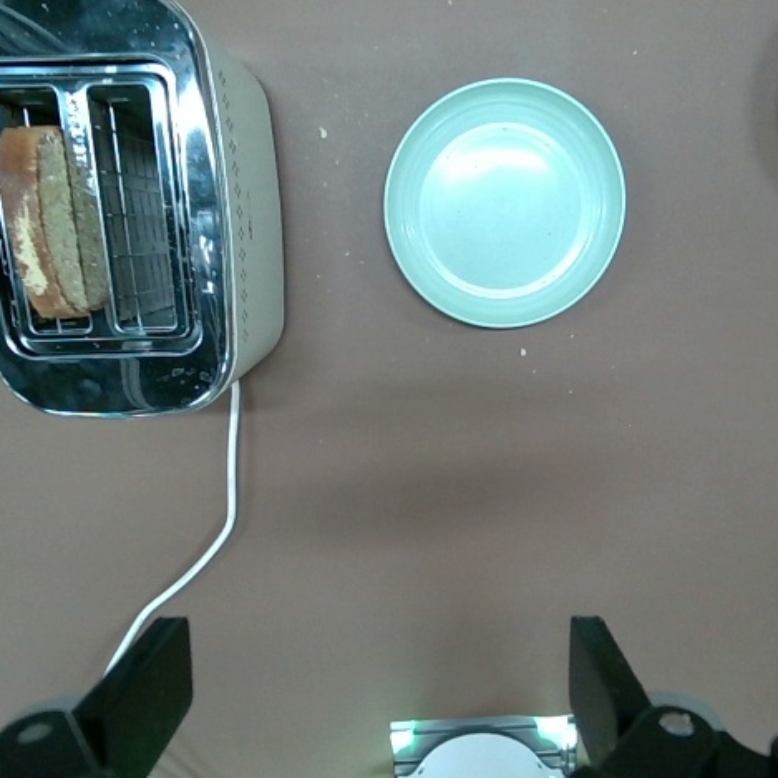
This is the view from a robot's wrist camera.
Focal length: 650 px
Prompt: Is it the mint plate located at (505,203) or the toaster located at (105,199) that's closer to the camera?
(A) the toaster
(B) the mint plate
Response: A

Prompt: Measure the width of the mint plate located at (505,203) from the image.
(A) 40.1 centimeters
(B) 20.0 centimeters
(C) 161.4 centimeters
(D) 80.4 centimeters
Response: B

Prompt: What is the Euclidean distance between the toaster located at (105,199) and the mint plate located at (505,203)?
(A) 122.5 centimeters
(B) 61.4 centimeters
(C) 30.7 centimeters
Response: C

